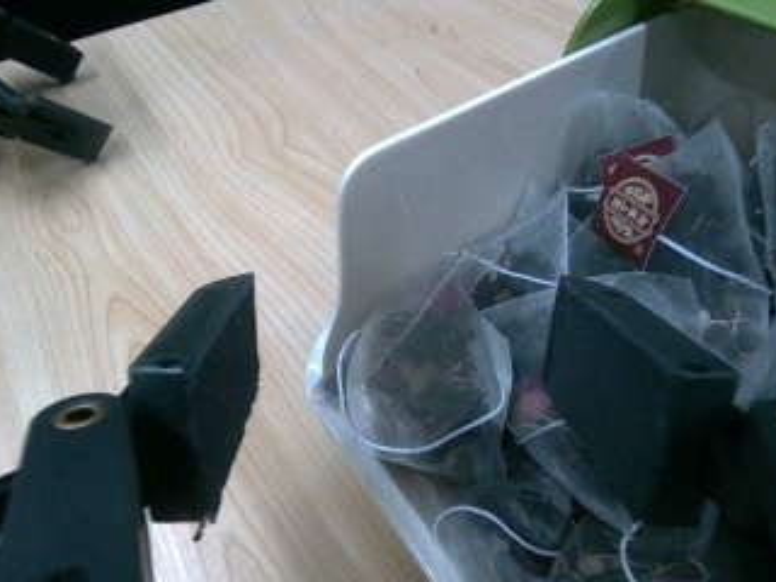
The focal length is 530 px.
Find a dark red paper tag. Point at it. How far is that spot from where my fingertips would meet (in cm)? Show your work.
Where the fingertips would meet: pixel (392, 321), depth ≈ 11.2 cm
Dark red paper tag: pixel (638, 200), depth ≈ 11.9 cm
Ahead = object depth − fingertip depth = 11.9 − 11.2 = 0.7 cm
Right of the fingertips ≈ 5.6 cm
Down from the fingertips ≈ -2.7 cm
Straight-line distance = √(ahead² + right² + down²) = √(0.7² + 5.6² + (-2.7)²) = 6.3 cm
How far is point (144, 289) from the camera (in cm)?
23.4
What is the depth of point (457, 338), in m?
0.118
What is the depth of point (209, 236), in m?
0.254
